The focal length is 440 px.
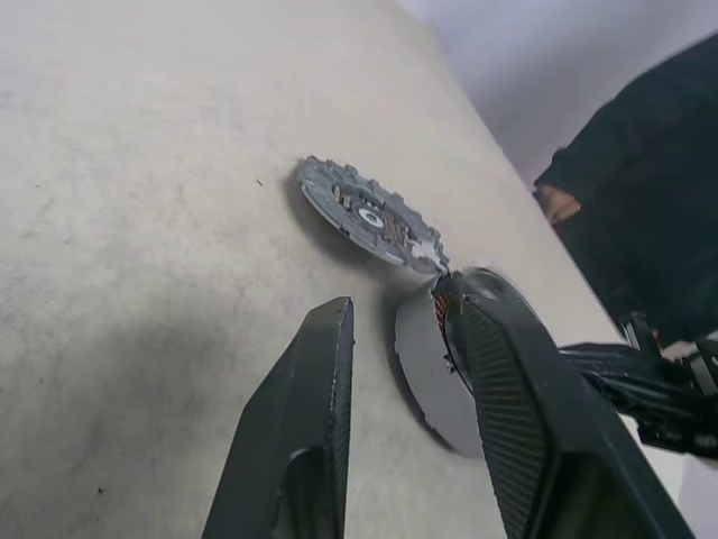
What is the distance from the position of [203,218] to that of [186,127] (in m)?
0.05

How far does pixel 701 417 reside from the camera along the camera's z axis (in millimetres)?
198

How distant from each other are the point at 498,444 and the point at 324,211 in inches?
5.62

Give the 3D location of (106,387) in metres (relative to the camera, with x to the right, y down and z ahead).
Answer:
(-0.064, 0.029, 0.109)

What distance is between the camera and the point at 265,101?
0.24 meters

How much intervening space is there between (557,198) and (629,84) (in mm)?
253

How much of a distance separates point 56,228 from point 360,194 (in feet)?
0.49

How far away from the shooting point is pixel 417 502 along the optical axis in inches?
6.56

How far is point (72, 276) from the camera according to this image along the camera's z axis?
0.390 ft

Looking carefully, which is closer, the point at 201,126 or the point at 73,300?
the point at 73,300

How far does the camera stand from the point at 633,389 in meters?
0.19

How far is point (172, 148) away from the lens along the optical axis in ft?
0.57

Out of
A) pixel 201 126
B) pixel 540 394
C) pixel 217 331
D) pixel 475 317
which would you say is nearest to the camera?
pixel 540 394

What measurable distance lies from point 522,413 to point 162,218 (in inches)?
5.14

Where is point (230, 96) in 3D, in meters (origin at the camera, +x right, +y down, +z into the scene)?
(-0.066, -0.089, 0.223)

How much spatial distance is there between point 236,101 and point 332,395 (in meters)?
0.20

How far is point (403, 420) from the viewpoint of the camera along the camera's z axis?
0.607 feet

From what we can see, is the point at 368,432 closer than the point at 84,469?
No

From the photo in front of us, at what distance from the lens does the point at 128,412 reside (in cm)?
11.0

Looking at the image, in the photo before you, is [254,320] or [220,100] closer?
[254,320]

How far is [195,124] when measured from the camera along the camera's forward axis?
191 millimetres

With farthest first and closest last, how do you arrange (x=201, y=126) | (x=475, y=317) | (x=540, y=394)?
1. (x=201, y=126)
2. (x=475, y=317)
3. (x=540, y=394)

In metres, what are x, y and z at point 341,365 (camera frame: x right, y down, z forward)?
(-0.003, 0.016, 0.077)
